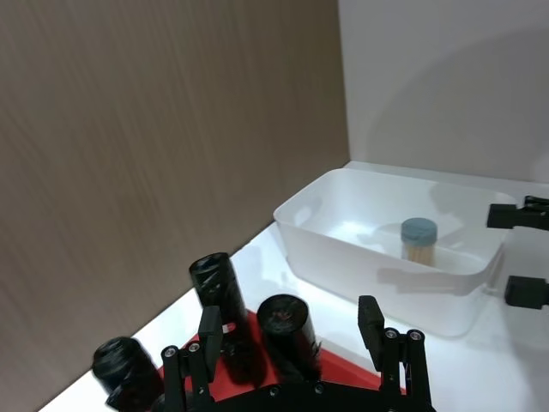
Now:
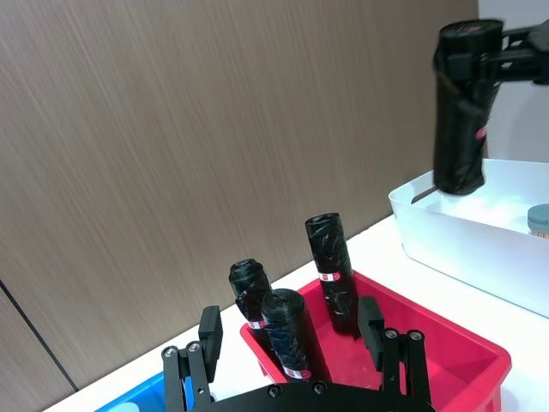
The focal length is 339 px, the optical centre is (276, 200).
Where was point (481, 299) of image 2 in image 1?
hidden
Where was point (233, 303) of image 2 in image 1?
hidden
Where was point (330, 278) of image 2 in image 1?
[225, 330]
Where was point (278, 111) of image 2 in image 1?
[140, 120]
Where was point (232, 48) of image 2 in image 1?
[69, 37]
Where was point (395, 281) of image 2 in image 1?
hidden
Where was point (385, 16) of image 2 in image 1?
[258, 14]
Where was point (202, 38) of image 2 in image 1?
[15, 17]
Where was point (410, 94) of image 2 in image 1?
[284, 99]
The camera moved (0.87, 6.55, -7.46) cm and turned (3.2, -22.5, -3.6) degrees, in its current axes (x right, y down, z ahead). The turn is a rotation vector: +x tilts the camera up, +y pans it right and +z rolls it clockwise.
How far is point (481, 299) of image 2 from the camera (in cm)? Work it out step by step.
In image 1: hidden, so can't triangulate
Depth ≈ 45.5 cm
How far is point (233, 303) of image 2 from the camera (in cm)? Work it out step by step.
In image 1: hidden, so can't triangulate
Depth ≈ 61.5 cm
